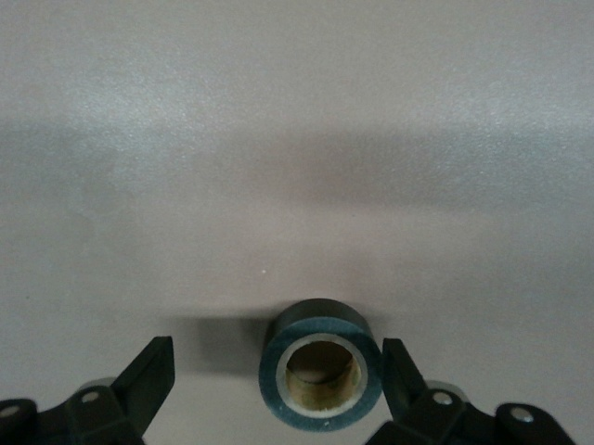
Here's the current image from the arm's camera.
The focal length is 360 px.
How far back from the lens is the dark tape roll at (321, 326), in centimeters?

14.2 cm

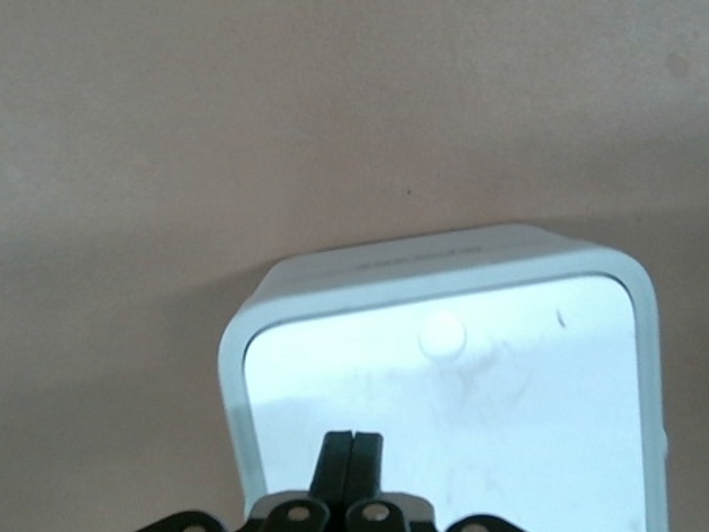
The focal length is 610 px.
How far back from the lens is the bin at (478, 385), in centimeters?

19.6 cm

